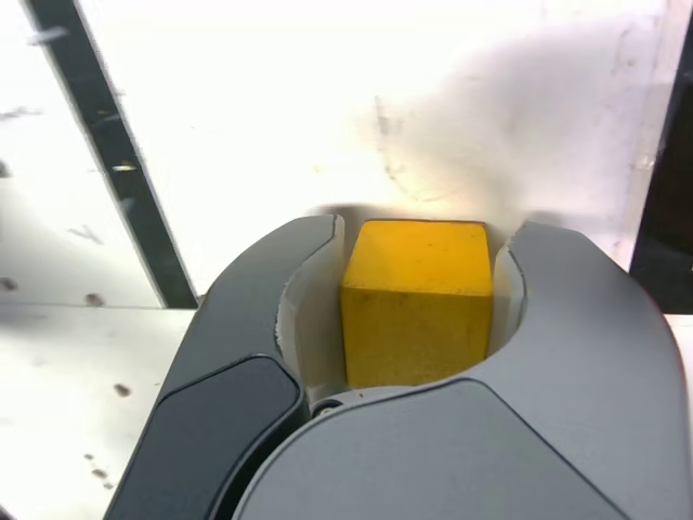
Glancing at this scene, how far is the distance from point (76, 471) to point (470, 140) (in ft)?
1.197

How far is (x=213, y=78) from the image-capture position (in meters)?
0.136

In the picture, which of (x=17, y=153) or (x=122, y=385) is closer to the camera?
(x=17, y=153)

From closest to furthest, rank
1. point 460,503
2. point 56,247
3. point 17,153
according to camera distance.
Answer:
point 460,503
point 17,153
point 56,247

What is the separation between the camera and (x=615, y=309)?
0.243 ft

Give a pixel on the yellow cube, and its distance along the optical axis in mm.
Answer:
(418, 298), 112 mm

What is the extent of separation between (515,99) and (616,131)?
3.0 centimetres

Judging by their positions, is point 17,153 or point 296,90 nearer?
point 296,90

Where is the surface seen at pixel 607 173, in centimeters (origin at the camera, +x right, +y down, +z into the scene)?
(7.9, -2.6, 12.5)

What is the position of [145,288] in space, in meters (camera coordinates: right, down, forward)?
(-0.091, 0.013, 0.194)

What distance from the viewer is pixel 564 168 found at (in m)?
0.127

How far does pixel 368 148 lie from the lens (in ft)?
0.450

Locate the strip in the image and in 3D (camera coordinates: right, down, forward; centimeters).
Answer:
(107,152), at (-9.0, -4.1, 16.0)

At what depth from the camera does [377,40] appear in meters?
0.120

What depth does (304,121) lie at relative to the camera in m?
0.137

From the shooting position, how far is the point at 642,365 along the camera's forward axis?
0.207 feet

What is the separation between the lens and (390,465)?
0.053m

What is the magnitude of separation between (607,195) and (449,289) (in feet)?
0.206

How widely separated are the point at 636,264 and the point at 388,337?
88mm
